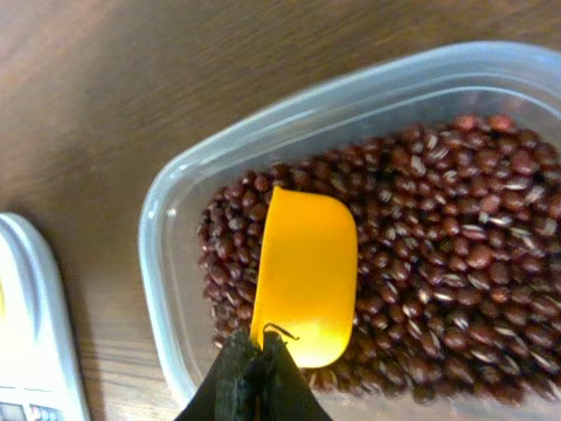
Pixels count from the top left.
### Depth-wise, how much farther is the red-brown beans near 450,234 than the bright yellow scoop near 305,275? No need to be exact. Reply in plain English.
Depth-wise, the red-brown beans near 450,234 exceeds the bright yellow scoop near 305,275 by 0.02m.

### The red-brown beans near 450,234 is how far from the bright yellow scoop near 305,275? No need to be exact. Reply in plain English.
The actual distance between the bright yellow scoop near 305,275 and the red-brown beans near 450,234 is close to 0.06m.

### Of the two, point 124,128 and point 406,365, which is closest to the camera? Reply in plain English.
Between point 124,128 and point 406,365, the lens is nearest to point 406,365.

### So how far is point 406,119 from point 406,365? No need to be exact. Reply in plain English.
The distance of point 406,119 from point 406,365 is about 0.08m.

